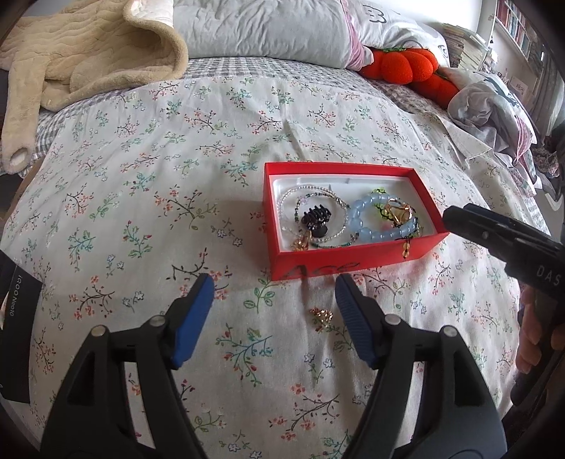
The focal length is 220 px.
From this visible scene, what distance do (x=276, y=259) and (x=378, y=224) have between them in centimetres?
10.4

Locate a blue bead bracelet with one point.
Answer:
[367,226]

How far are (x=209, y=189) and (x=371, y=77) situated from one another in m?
0.765

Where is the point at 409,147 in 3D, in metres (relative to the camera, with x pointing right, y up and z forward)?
(0.286, 0.160, 0.374)

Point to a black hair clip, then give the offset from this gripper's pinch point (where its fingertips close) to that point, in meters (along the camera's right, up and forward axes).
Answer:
[316,217], offset (0.034, 0.039, 0.039)

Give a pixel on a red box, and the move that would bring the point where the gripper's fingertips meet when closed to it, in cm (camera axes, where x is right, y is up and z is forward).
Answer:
(346, 170), offset (7.4, 8.8, 7.7)

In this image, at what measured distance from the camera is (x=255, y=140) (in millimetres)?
318

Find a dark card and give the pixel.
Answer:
(16, 317)

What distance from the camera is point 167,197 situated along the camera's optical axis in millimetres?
224

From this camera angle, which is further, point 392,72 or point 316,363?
point 392,72

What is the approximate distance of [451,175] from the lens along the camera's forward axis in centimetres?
31.6

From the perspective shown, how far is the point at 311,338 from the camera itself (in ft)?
0.537

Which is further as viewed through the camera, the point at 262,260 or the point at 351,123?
the point at 351,123

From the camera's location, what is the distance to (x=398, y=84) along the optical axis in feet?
1.895

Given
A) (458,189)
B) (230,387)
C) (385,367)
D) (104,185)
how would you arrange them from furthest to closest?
(458,189)
(104,185)
(230,387)
(385,367)

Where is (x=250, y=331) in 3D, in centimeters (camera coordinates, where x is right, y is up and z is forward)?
(-1.9, -8.8, 16.1)

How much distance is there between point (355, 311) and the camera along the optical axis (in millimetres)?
85

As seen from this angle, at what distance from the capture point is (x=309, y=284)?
19.0 centimetres

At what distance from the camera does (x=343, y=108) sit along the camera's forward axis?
14.64 inches

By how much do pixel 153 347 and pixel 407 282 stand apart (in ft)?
0.732

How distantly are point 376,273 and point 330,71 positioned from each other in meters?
0.612
